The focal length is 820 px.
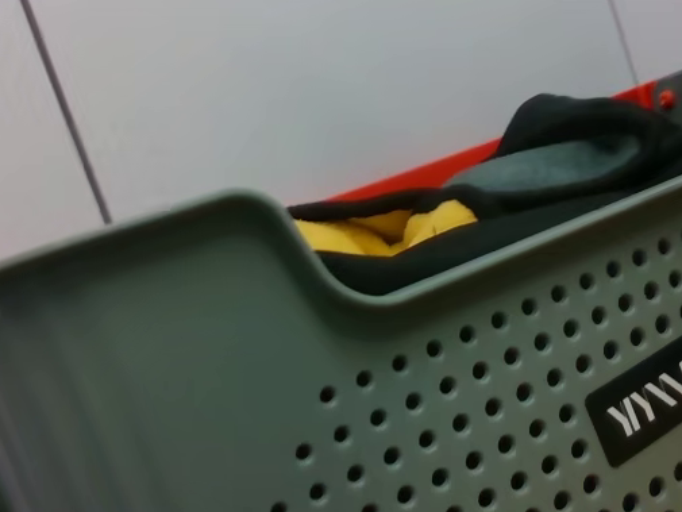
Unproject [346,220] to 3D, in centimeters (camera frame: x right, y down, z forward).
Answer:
(0.2, -1.3, 30.7)

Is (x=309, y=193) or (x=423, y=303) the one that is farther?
(x=309, y=193)

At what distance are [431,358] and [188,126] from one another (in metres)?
0.276

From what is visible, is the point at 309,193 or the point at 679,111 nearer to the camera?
the point at 679,111

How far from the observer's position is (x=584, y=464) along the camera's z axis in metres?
0.213

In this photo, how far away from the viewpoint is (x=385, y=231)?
1.000 feet

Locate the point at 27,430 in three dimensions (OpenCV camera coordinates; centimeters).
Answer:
(-6.6, 3.7, 17.2)

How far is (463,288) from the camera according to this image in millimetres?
204

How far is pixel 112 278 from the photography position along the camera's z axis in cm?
17.2

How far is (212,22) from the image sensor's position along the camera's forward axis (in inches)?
17.65

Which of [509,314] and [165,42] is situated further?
[165,42]

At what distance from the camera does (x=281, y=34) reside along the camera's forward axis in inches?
18.28

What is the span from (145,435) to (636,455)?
0.426 ft

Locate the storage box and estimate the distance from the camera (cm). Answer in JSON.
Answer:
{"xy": [182, 399], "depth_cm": 17.7}

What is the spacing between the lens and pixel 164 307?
0.578 ft

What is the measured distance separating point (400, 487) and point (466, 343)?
38 millimetres

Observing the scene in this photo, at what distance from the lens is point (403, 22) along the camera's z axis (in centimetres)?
49.8

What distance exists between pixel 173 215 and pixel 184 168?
0.267 meters
